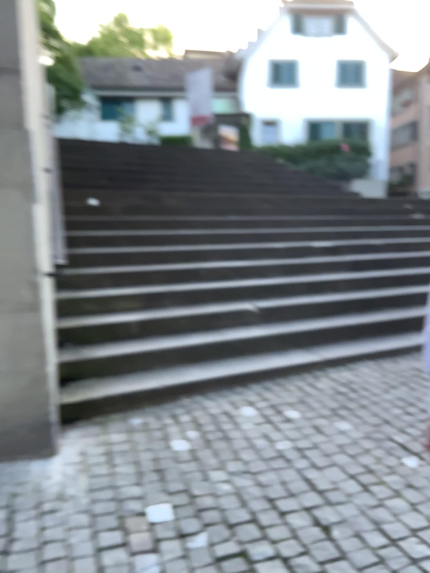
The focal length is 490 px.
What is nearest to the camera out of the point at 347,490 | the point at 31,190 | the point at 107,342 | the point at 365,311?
the point at 347,490

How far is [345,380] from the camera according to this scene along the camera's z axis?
3504 mm

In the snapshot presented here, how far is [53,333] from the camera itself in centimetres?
253

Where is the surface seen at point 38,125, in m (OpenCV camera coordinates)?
(-0.86, -0.76, 2.38)

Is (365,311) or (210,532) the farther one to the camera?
(365,311)

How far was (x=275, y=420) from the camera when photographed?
114 inches

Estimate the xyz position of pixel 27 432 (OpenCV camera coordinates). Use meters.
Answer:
(-0.95, 0.77, 2.46)

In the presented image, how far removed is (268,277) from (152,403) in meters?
2.19

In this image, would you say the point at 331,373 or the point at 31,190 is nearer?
the point at 31,190

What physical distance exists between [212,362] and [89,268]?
152 centimetres

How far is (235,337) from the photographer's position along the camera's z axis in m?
3.90

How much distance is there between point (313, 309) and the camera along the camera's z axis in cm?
454

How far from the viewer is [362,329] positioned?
4.38 m

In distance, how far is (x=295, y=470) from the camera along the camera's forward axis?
2.37 m

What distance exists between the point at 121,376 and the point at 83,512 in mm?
1250

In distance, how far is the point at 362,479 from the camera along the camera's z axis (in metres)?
2.29

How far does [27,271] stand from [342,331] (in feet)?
9.32

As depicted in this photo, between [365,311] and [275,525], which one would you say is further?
[365,311]

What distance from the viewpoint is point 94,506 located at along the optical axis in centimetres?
209

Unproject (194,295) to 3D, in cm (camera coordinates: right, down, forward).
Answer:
(-17, 14, 430)

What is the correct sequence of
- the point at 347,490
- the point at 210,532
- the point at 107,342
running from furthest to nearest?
the point at 107,342
the point at 347,490
the point at 210,532

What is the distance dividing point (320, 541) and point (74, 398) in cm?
170

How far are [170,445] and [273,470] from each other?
0.57 meters
